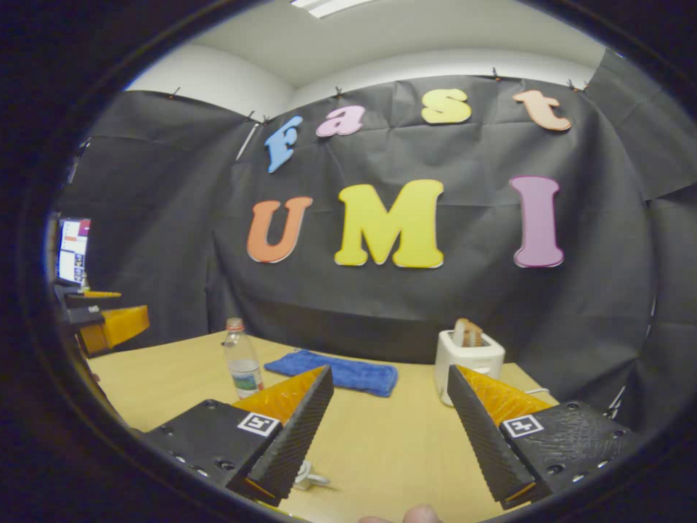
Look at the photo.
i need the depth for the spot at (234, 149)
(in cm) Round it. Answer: 109
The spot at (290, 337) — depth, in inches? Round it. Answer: 31
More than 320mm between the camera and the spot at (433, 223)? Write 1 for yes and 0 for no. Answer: 1
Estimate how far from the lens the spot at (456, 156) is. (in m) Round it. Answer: 0.60
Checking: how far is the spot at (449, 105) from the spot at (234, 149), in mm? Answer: 1136
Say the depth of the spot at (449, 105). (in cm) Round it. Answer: 63
